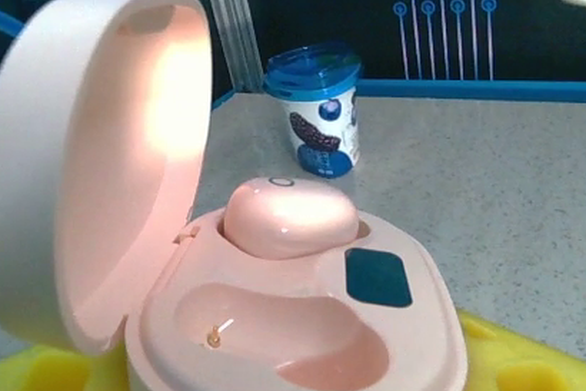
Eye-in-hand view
After exchanging the positions of the pink earbud located at 276,216 and the blue-lidded cup, would the camera see the blue-lidded cup as the nearer of the two?

yes

With depth measured from the camera, does `depth(the pink earbud located at 276,216) > depth(the blue-lidded cup)` hold?

no

